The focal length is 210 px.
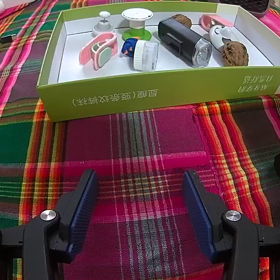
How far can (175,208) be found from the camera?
0.389 ft

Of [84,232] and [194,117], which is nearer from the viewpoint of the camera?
[84,232]

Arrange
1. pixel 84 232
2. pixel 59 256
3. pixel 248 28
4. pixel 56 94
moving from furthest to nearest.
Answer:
pixel 248 28 > pixel 56 94 > pixel 84 232 > pixel 59 256

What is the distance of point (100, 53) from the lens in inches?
6.90

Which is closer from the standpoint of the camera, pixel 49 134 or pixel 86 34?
pixel 49 134

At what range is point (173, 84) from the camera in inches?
5.52

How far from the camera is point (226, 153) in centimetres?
13.9

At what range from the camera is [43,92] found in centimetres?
12.4

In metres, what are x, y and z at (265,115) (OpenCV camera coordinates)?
(0.108, -0.019, 0.159)

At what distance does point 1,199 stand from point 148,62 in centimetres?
15.6

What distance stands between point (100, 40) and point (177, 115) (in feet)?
0.369

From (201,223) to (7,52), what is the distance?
28.0 cm

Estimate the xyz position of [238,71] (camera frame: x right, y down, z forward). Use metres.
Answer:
(0.074, -0.050, 0.139)

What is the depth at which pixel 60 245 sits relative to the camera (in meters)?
0.069

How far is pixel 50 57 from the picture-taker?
0.154m

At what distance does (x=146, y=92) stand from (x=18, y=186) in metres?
0.109

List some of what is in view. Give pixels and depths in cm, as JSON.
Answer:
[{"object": "white cap", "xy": [145, 55], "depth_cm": 16.6}, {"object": "black flashlight", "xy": [183, 42], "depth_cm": 18.1}, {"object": "green-based spool", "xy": [137, 23], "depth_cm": 19.5}, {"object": "pink-and-green clip", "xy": [97, 54], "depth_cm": 17.4}]

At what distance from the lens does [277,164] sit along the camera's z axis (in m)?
0.126
